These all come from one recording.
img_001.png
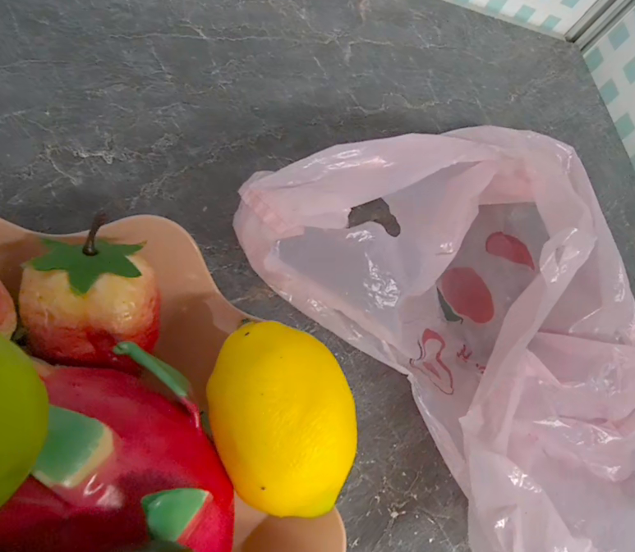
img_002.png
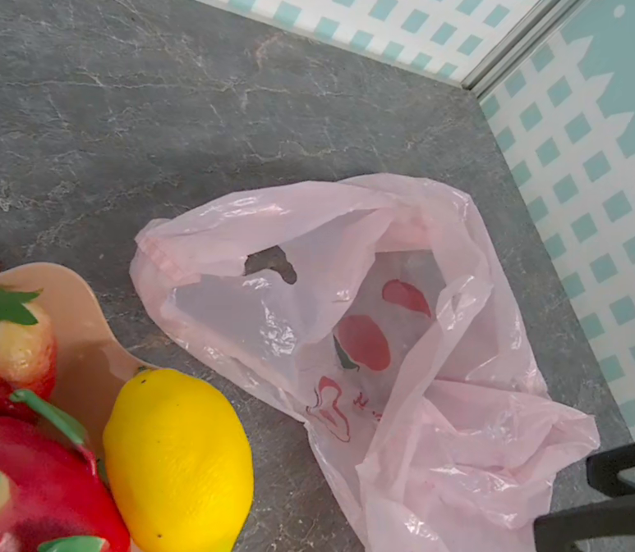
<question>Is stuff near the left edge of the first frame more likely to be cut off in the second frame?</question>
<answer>yes</answer>
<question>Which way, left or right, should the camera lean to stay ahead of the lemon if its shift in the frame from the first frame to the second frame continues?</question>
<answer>left</answer>
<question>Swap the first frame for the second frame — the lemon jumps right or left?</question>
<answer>left</answer>
